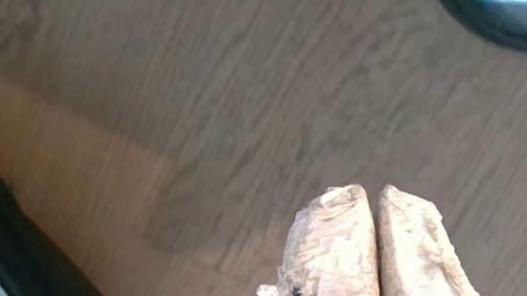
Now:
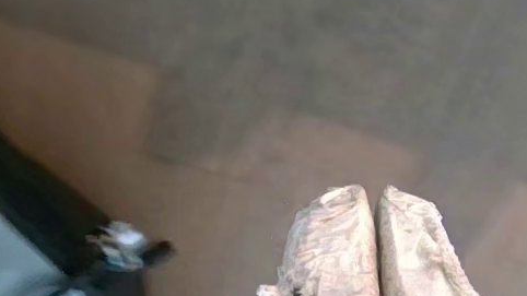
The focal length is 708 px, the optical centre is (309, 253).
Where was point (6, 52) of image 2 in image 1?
[31, 123]
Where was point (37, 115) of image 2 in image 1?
[49, 184]
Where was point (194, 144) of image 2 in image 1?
[193, 236]
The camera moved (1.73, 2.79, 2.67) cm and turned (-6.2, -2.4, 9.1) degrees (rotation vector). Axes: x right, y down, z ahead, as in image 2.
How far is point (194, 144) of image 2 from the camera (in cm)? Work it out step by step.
Match in image 1: (193, 236)
Lens distortion: small
With the camera's turn undone = (193, 236) rotated by (6.2, 2.4, -9.1) degrees = (215, 176)
Shift in y = 176 - 144 = 32 px
Pixels from centre = 176 - 253 = -77 px
Depth = (focal length * move down - pixels from centre * move ahead) / shift = (708 * 2.79 - (-77) * 2.67) / 32 = (1975.32 - (-205.59)) / 32 = 2180.91 / 32 = 68.2 cm
